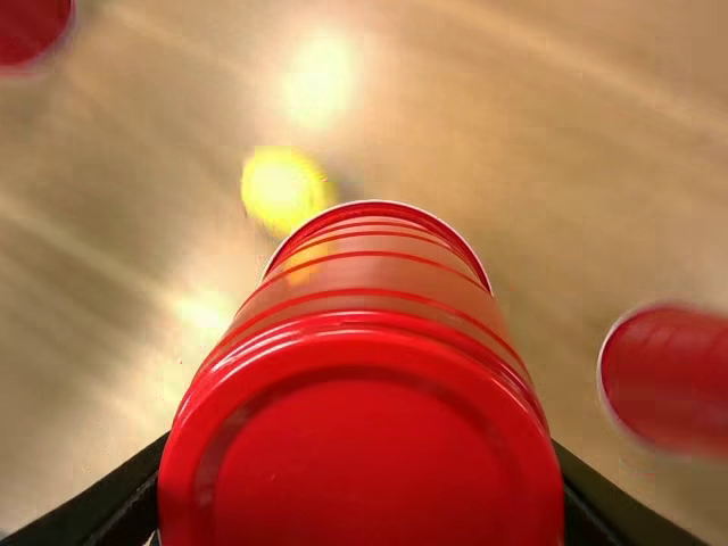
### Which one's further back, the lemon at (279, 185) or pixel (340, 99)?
Pixel (340, 99).

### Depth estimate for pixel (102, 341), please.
29.5 centimetres.

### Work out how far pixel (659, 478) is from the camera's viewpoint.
27.1 centimetres.

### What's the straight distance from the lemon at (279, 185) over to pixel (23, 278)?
20.2 centimetres.

